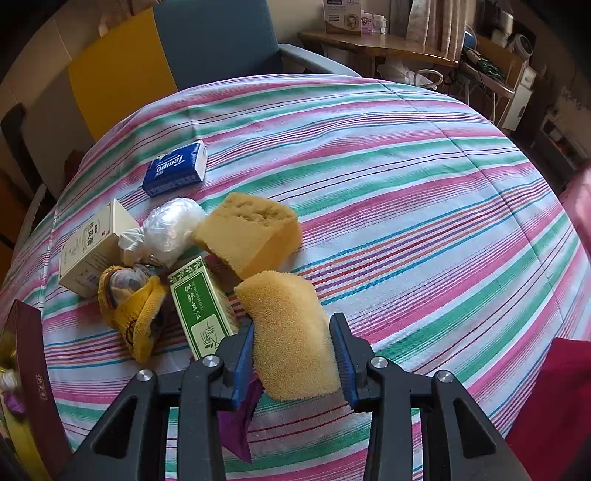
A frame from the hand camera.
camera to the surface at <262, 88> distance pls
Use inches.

11.0 in

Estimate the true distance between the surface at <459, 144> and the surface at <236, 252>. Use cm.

33.0 cm

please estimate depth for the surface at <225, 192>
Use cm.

21.7 cm

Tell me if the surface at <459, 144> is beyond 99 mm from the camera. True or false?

True

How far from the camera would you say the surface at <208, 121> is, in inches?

10.5 in

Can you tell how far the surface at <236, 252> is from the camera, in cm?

14.5 cm

